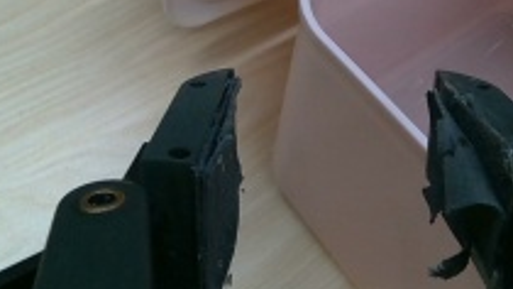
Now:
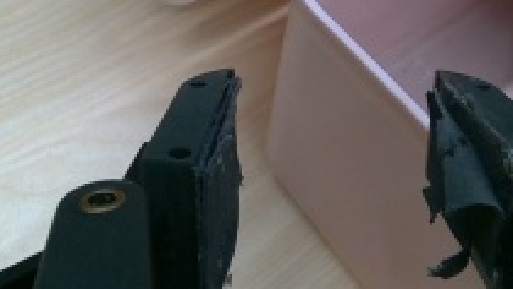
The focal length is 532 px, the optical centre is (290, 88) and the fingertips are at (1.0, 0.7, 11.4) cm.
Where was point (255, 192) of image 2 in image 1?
[260, 205]
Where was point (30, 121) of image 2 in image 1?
[49, 135]
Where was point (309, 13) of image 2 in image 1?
[313, 37]
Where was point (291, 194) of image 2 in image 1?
[296, 208]
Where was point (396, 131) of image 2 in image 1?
[394, 148]
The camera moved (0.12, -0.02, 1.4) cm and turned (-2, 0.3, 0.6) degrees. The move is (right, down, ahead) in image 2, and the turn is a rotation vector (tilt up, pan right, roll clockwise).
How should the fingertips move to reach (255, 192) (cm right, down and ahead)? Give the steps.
In image 1: (260, 205)
Lens distortion: small
With the camera's turn undone = (260, 205) rotated by (2, -0.3, -0.6) degrees = (259, 186)
Shift in y = 186 - 192 = -6 px, too small to triangulate
Depth ≈ 24.3 cm
Right of the camera = (x - centre x) · depth / focal length = (255 - 290) · 24.3 / 532 = -1.6 cm
Down from the camera = (y - centre y) · depth / focal length = (192 - 88) · 24.3 / 532 = 4.8 cm
Offset = (right, down, depth) - fingertips = (-1.6, 4.8, 24.3) - (1.0, 0.7, 11.4) = (-2.6, 4.1, 12.9) cm
Is that point where the fingertips would close? no
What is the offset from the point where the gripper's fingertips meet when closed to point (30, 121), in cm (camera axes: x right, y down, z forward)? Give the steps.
In image 1: (49, 135)
Lens distortion: small
With the camera's turn undone = (49, 135) rotated by (2, -0.3, -0.6) degrees = (47, 119)
Shift in x = 47 - 30 = 17 px
Pixels from centre = 47 - 290 = -243 px
Depth = (focal length · move right - pixels from centre · move ahead) / shift = (532 · 0.12 - (-243) · 1.4) / 17 = (63.84 - (-340.2)) / 17 = 404.04 / 17 = 23.8 cm
Right of the camera = (x - centre x) · depth / focal length = (30 - 290) · 23.8 / 532 = -11.6 cm
Down from the camera = (y - centre y) · depth / focal length = (121 - 88) · 23.8 / 532 = 1.5 cm
Offset = (right, down, depth) - fingertips = (-11.6, 1.5, 23.8) - (1.0, 0.7, 11.4) = (-12.6, 0.8, 12.4) cm
Is that point where the fingertips would close? no
